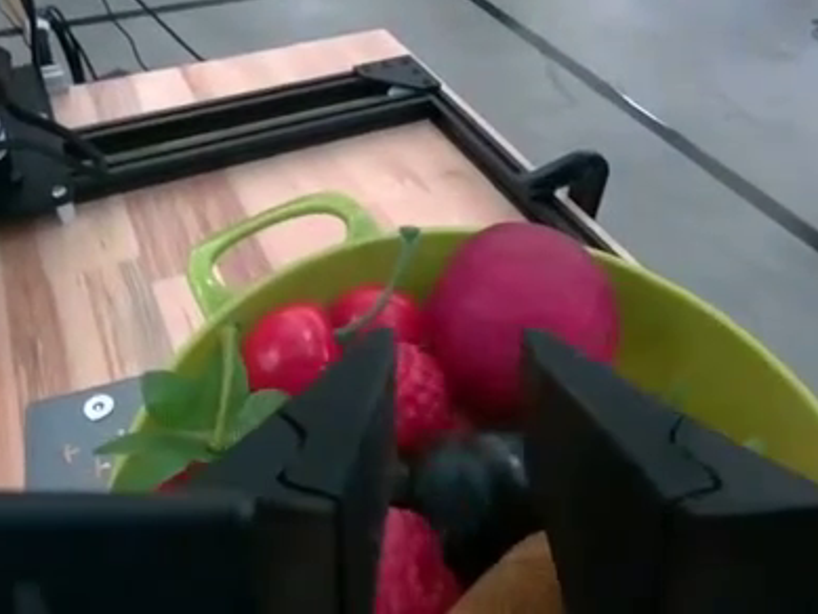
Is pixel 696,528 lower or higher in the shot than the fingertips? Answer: In the shot, pixel 696,528 appears lower than the fingertips.
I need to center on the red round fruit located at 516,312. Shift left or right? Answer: I'd say right.
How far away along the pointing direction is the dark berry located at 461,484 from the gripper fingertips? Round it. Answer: Still 0.01 meters.
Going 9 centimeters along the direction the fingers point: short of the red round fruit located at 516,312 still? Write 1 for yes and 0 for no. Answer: 0
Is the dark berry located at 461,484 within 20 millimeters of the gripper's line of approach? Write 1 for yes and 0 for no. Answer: 0
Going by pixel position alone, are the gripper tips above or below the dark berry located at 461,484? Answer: The gripper tips appear above the dark berry located at 461,484 in the image.
